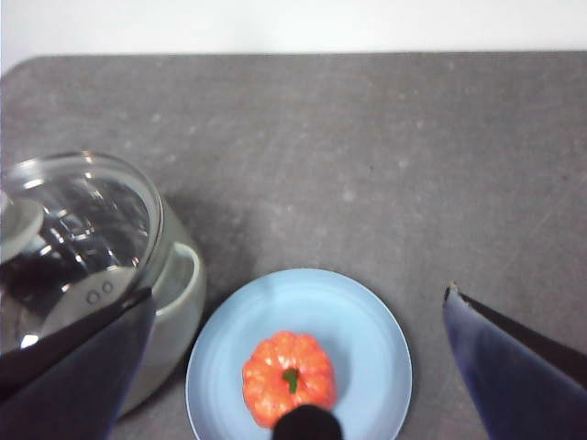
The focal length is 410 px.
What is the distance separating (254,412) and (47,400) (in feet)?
0.908

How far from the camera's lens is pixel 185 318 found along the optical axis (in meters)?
0.374

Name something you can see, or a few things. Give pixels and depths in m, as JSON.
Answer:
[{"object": "pumpkin", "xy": [289, 376], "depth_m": 0.329}, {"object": "plate", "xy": [367, 320], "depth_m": 0.405}]

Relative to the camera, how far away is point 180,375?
0.404 metres

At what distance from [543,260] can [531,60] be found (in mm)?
378

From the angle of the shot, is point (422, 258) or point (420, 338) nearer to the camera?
point (420, 338)

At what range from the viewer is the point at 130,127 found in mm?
682

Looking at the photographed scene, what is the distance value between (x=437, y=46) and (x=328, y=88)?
0.665ft

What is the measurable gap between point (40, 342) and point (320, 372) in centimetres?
27.2

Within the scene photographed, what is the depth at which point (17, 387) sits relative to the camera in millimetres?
72

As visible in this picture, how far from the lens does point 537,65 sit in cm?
63.3

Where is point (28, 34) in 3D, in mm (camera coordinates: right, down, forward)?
(-578, -393, 877)

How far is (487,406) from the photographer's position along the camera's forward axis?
0.349 feet

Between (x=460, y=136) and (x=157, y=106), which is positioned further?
(x=157, y=106)

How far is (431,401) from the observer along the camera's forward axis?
361 mm

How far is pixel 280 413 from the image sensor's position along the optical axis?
0.317 metres

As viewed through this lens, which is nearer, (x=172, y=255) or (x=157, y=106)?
(x=172, y=255)

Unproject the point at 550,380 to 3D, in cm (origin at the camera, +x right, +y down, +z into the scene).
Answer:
(5.1, 3.3, 8.4)
